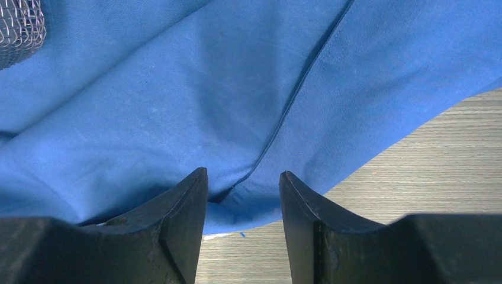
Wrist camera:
camera to the blue cloth near [250, 89] distance pls
Report lengths in m. Just the number. 0.173
How far apart sideways are the gripper tips and the blue cloth near [250, 89], and in what direction? Report lengths in m. Just the number. Use signs: + is left. -0.005
